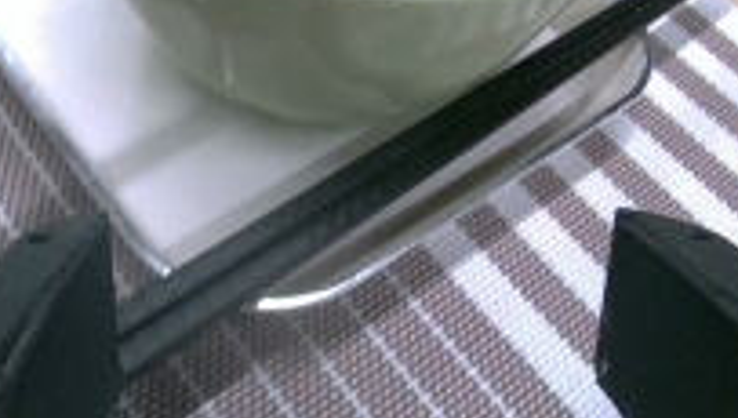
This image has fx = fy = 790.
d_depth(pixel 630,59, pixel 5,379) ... 6.0 in
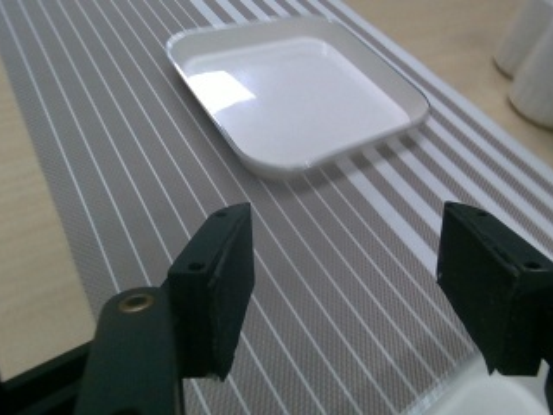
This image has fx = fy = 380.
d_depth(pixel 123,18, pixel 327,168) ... 3.2 in
